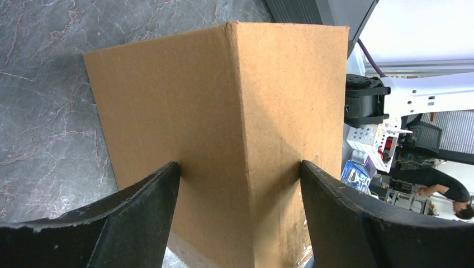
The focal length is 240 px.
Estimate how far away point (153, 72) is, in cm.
13.2
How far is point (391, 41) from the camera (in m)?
0.661
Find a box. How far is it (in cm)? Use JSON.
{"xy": [219, 96], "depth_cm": 10.2}
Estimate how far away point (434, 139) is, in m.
3.468
